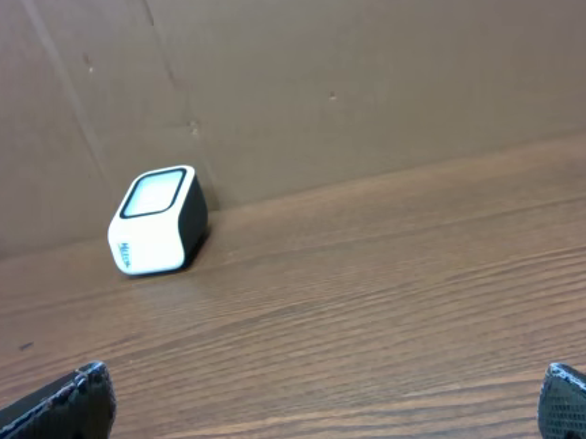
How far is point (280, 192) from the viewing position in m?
0.64

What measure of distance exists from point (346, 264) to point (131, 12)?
0.40m

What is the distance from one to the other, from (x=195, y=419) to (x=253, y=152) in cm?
38.1

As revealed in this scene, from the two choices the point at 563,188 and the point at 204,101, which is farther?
the point at 204,101

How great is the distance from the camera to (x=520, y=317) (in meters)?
0.32

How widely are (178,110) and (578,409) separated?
23.21 inches

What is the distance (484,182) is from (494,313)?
0.23 m

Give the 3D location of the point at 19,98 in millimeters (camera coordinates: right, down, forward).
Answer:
(-360, -160, 608)

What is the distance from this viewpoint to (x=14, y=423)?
0.226 ft

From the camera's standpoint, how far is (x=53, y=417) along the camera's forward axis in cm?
7.7

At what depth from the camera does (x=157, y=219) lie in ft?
1.65

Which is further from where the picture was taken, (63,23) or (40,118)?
(40,118)

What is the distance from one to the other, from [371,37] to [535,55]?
207 mm

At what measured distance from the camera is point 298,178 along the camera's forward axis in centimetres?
63.0

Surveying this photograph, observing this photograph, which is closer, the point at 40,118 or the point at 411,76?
the point at 411,76

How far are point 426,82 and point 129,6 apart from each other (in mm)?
377

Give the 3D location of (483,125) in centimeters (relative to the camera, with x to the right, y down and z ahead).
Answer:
(25.6, -12.6, 57.6)

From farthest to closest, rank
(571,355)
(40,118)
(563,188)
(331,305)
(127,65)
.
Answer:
(40,118) > (127,65) > (563,188) > (331,305) > (571,355)

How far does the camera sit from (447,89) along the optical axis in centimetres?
55.9

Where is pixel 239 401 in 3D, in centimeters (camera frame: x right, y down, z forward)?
(-3.8, 13.3, 32.2)

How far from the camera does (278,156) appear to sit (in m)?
0.62

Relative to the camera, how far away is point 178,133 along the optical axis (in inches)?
24.21

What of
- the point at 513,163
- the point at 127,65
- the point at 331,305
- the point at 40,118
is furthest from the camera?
the point at 40,118
